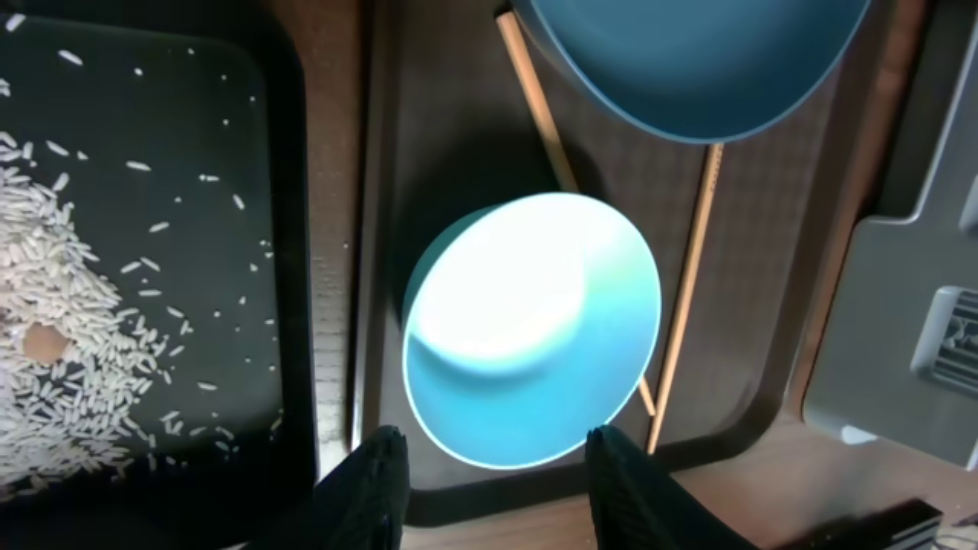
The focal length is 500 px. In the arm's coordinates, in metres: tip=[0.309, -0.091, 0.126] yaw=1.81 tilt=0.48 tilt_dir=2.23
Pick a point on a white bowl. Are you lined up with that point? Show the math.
White bowl: pixel (532, 330)
Going straight down, the gripper lands at: (357, 281)
Error right in the picture ≈ 0.088 m
Error up in the picture ≈ -0.037 m
Picture right, in the arm's axes = (cos(yaw), sin(yaw)) = (cos(1.81), sin(1.81)) = (-0.237, 0.972)
Picture up, in the arm's axes = (-sin(yaw), cos(yaw)) = (-0.972, -0.237)
Move = error right × picture right + error up × picture up = 0.088 × (-0.237, 0.972) + (-0.037) × (-0.972, -0.237) = (0.015, 0.094) m
Goal = tip + move = (0.309, -0.091) + (0.015, 0.094) = (0.324, 0.003) m
Length of the move = √(0.015² + 0.094²) = 0.095 m
Lined up (within 0.02 m)? 0.095 ≥ 0.02, so no
